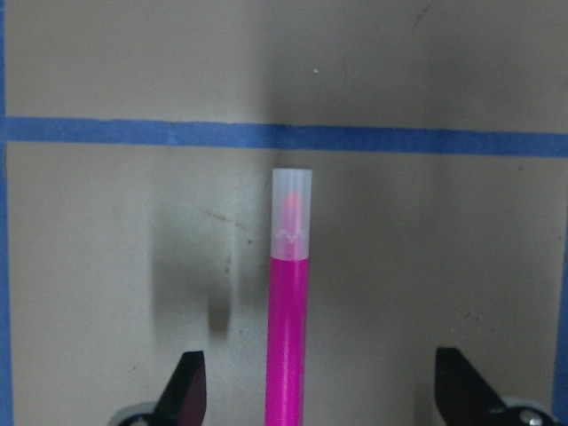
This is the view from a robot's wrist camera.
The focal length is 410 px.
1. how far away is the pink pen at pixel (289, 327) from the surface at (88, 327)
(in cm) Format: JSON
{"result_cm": 8.5}
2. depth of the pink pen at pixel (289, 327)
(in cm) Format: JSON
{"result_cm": 16.9}
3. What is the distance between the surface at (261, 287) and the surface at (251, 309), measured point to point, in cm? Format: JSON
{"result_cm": 1.0}
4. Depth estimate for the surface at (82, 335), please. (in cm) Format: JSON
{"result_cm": 17.4}
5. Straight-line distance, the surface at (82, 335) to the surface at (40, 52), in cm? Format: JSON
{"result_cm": 11.7}
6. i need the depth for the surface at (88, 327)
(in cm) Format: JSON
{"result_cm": 17.4}
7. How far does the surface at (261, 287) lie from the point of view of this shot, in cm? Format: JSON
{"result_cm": 17.4}
